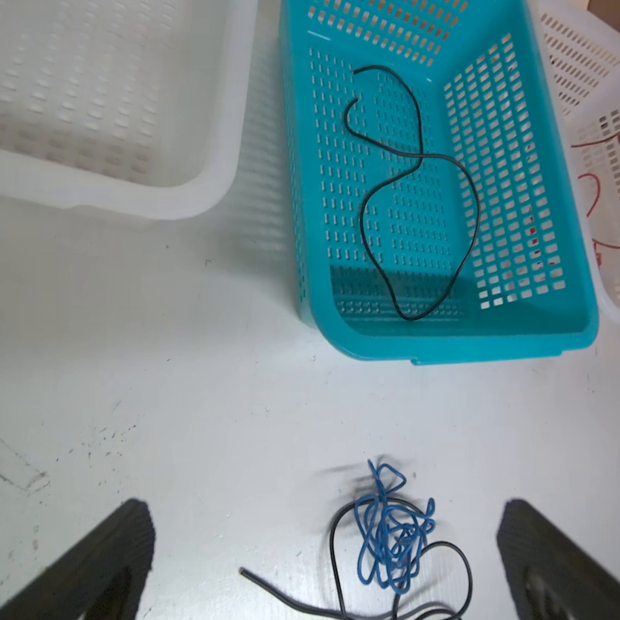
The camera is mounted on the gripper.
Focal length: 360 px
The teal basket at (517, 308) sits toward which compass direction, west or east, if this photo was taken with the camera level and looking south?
west

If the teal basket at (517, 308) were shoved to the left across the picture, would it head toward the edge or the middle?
the middle

